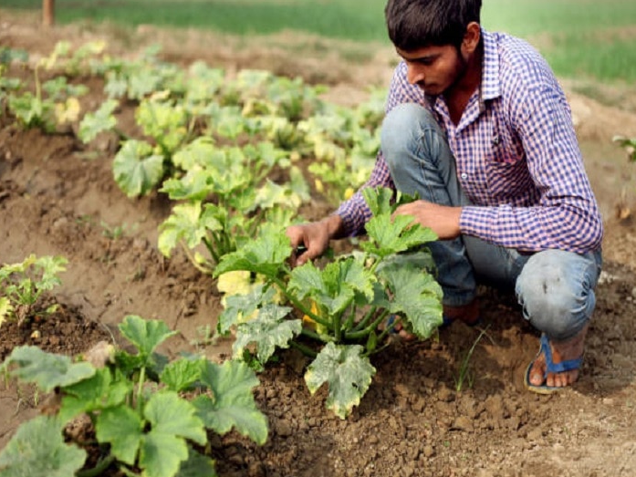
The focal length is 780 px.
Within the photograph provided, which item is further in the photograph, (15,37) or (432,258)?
(15,37)

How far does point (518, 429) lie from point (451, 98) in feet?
4.75

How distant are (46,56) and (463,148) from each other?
5156mm

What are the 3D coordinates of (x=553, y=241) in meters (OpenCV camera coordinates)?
(0.94, 0.01, 3.11)

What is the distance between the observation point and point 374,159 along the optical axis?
5.26m

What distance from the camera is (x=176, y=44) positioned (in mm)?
8111

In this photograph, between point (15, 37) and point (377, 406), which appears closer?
point (377, 406)

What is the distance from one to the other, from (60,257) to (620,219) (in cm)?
357

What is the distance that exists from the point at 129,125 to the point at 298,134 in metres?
1.31

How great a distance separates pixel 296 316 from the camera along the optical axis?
3672 millimetres

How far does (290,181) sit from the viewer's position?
205 inches

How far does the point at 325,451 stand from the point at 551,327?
105cm

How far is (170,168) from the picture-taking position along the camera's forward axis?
16.4ft

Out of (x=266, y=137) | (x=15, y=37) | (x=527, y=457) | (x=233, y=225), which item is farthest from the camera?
(x=15, y=37)

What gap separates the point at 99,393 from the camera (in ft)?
7.82

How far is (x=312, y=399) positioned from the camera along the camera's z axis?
3221 millimetres

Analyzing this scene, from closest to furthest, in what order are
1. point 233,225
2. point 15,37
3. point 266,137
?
point 233,225 < point 266,137 < point 15,37

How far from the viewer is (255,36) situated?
8.28 meters

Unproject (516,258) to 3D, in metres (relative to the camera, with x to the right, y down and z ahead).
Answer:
(0.91, 0.09, 3.53)

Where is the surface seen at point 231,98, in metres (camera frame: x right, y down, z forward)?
(-0.70, -1.13, 6.26)

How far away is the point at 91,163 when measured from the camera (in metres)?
5.32

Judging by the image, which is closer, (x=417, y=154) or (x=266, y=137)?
(x=417, y=154)

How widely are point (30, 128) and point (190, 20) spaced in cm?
342
